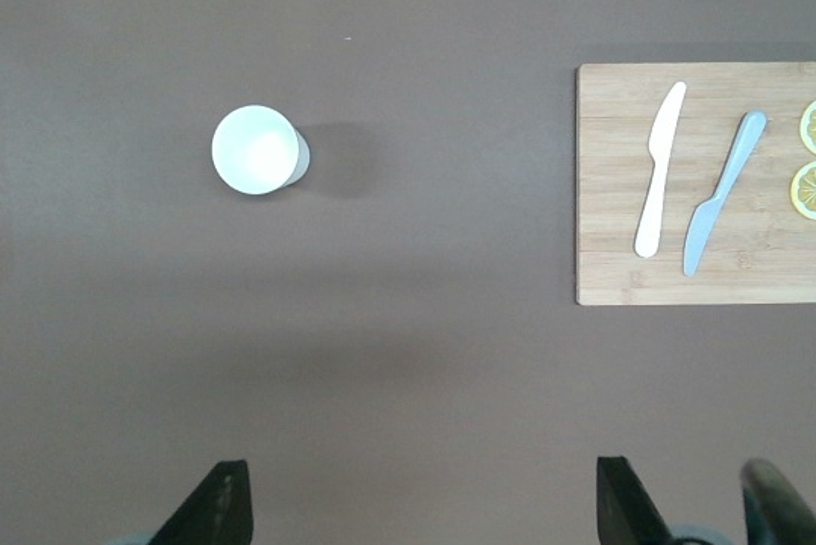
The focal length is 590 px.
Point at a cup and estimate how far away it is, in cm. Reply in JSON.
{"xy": [261, 155], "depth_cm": 52.5}
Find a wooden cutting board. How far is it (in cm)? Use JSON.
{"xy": [769, 254], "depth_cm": 59.0}
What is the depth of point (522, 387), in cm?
61.4
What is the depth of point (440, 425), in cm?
61.8
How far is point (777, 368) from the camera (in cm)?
61.0
